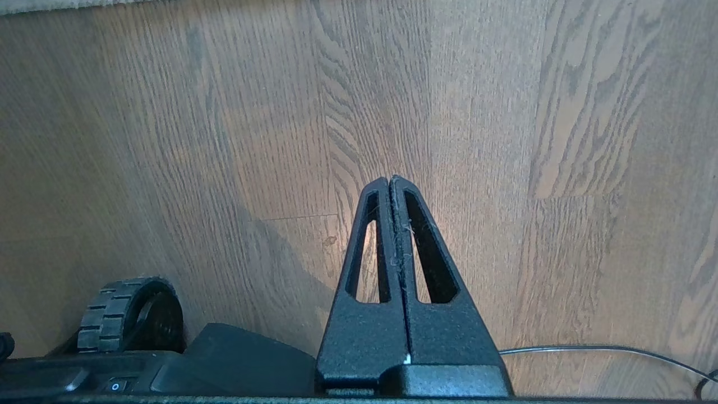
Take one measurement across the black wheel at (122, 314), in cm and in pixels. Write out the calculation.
Actual span ≈ 12.3 cm
Endpoints: (83, 315), (181, 313)
Apparent span = √((181 - 83)² + (315 - 313)²) = 98 px
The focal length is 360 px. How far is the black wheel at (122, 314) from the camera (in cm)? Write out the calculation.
Distance from the camera = focal length · actual span / apparent span = 360 · 12.3 / 98 = 45.2 cm
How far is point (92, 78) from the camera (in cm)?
42.1
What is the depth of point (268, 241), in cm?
50.6
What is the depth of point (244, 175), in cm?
46.7
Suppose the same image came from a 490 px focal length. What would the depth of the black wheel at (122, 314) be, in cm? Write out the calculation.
Distance from the camera = focal length · actual span / apparent span = 490 · 12.3 / 98 = 61.5 cm
